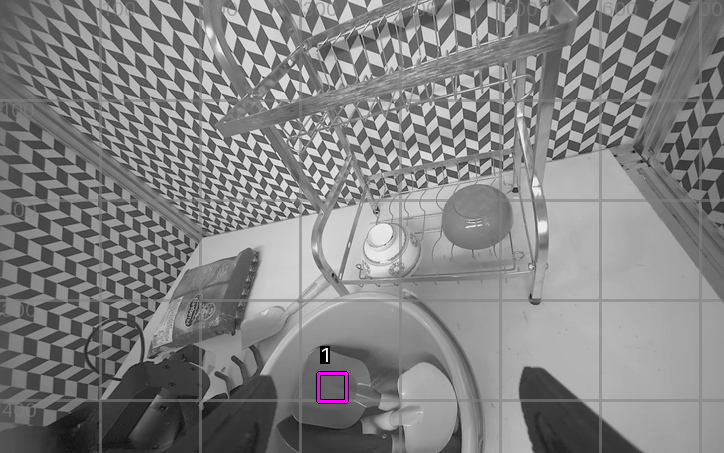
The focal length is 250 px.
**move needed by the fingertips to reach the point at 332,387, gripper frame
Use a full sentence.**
To touch the point at 332,387, the robot must shift its gripper 2.3 inches to the left, 7.4 inches down and 5.0 inches forward.

